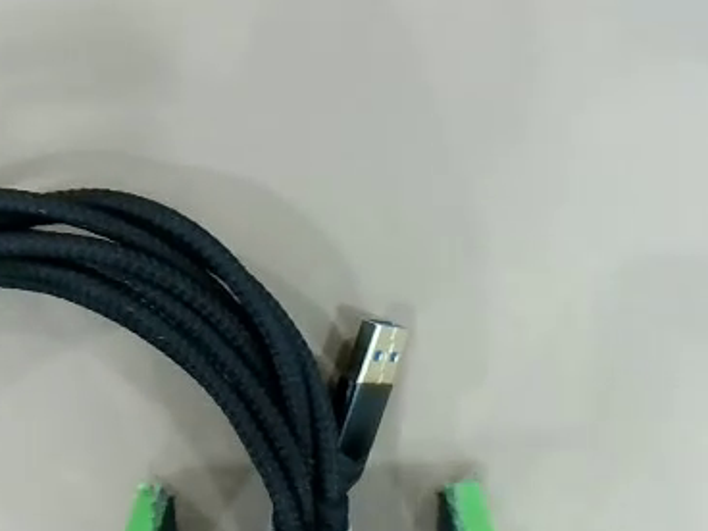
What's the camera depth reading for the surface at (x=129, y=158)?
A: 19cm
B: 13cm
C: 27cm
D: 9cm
B
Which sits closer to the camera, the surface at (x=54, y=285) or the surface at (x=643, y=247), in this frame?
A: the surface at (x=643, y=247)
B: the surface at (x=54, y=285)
B
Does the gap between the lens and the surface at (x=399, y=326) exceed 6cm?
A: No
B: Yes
B
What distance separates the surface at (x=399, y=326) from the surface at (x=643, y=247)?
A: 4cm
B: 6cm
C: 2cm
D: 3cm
B
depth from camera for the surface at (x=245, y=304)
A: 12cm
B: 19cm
A
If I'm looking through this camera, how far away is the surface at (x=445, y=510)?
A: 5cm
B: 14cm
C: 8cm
B
